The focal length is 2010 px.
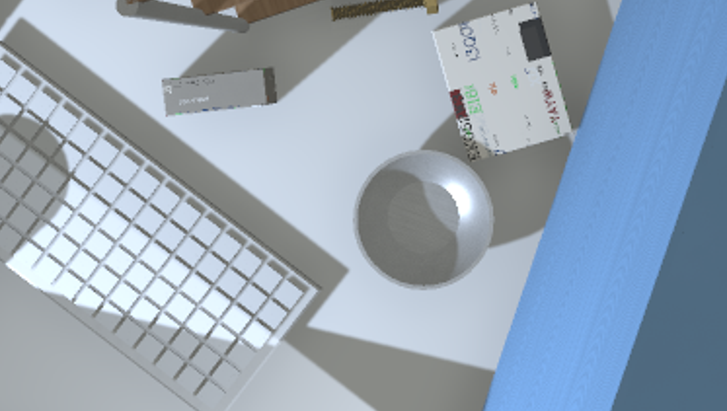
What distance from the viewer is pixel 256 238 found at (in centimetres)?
149.0

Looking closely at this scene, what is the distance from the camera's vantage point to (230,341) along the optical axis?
58.59 inches

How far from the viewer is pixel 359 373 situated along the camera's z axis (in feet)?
4.93

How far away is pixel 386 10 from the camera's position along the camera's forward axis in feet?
4.82

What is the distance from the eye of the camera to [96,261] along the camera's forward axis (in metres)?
1.49

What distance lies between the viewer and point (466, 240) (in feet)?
4.86

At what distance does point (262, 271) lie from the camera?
1.48 metres

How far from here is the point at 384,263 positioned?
4.841 feet

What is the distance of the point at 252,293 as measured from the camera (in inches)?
58.46
